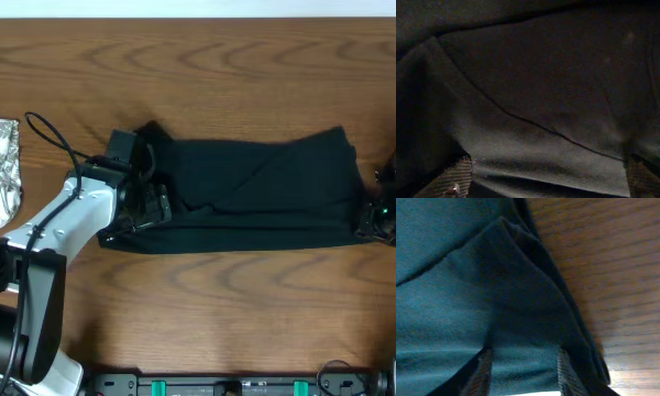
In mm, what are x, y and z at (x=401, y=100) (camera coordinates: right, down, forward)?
(-55, 0, 86)

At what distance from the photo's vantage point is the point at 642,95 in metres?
0.089

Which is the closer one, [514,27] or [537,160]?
[514,27]

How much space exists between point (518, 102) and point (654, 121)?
0.070 meters

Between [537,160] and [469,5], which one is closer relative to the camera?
[469,5]

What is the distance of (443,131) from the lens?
9.4 centimetres

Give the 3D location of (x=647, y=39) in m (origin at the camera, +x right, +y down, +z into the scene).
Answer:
(0.055, -0.027, 0.081)

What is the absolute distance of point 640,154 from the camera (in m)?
0.098

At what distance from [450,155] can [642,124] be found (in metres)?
0.101

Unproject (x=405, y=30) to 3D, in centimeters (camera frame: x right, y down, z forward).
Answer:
(-4.8, -2.7, 7.7)

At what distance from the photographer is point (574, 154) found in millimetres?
101

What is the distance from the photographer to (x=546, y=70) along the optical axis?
8.4cm

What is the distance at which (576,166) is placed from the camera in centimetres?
10.4

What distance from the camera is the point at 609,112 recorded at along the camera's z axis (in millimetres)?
93

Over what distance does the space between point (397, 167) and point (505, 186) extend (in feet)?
0.180

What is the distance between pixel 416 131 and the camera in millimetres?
92

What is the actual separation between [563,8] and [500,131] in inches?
2.50

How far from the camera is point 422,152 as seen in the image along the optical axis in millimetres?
97

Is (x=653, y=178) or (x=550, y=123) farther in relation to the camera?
(x=550, y=123)

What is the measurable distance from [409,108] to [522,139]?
54mm

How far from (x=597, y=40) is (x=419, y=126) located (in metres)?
0.091
